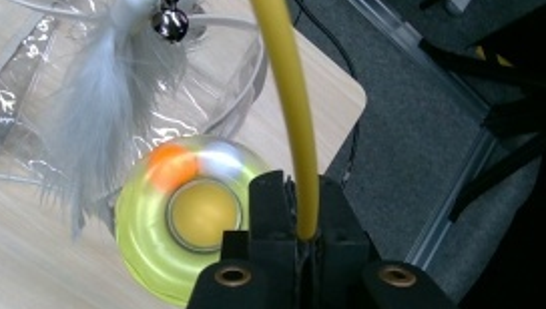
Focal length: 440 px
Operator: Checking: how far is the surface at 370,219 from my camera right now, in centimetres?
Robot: Estimated at 134.1 cm.
